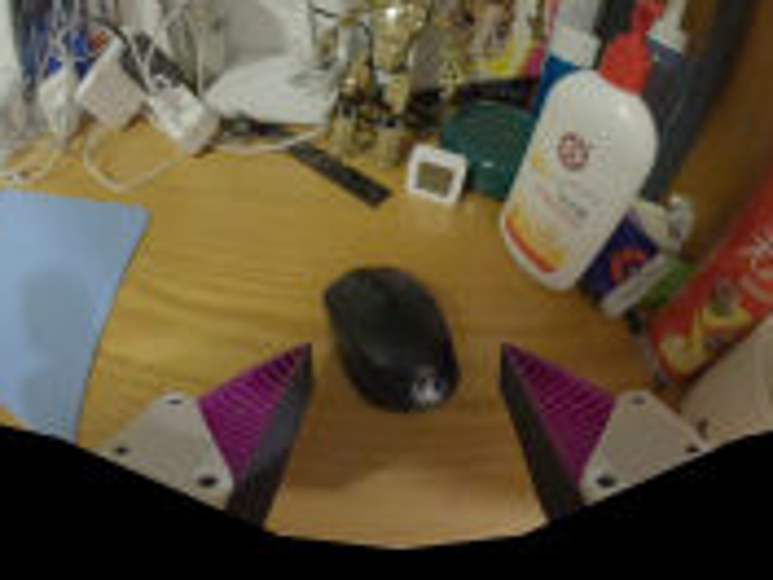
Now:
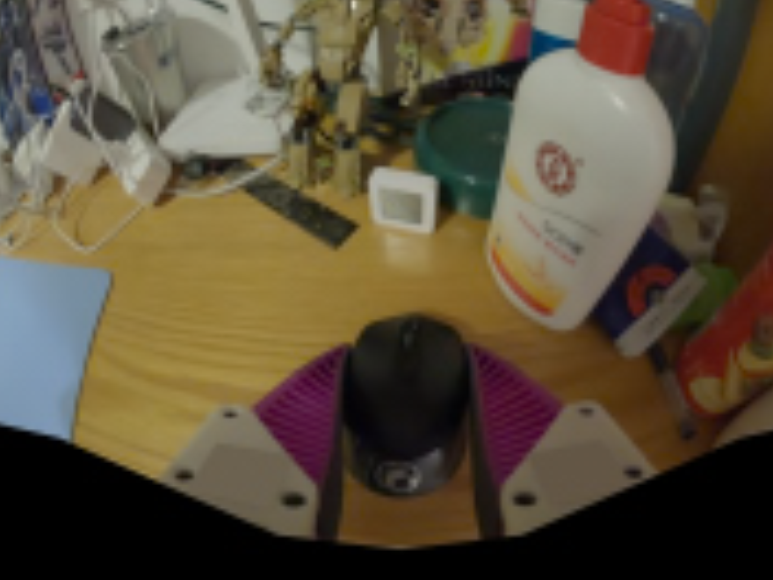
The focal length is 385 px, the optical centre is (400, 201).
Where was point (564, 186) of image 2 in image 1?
[578, 164]
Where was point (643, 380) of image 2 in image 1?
[621, 338]
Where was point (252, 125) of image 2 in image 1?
[295, 97]
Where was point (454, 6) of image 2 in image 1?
[485, 24]
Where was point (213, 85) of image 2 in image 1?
[253, 57]
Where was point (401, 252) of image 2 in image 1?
[429, 217]
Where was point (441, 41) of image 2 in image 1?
[469, 52]
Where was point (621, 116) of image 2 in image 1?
[623, 118]
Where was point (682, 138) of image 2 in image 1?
[662, 150]
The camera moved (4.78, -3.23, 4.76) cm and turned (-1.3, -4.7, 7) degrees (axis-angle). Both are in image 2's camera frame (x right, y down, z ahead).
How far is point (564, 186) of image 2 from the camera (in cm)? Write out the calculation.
Match in image 1: (578, 164)
Lens distortion: too large to triangulate
Depth by eye ≈ 14.7 cm
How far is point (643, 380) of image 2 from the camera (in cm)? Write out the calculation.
Match in image 1: (621, 338)
Lens distortion: too large to triangulate
Depth by eye ≈ 17.6 cm
